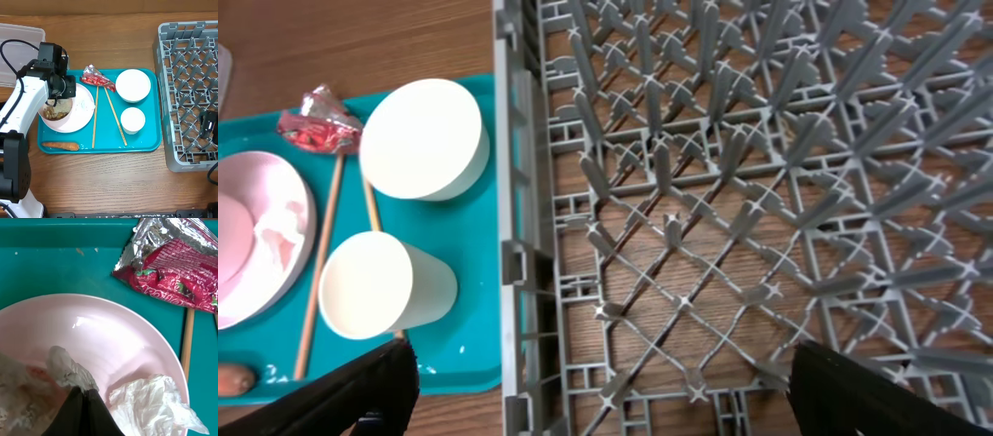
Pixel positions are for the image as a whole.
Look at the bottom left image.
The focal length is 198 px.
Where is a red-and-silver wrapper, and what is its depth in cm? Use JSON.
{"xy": [193, 272], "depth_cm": 12.9}
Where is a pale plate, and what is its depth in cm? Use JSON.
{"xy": [120, 333], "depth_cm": 15.0}
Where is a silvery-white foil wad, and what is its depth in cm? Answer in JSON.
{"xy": [151, 404], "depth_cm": 13.8}
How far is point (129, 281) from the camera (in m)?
0.139
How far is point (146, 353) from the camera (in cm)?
15.3
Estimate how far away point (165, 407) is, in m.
0.135
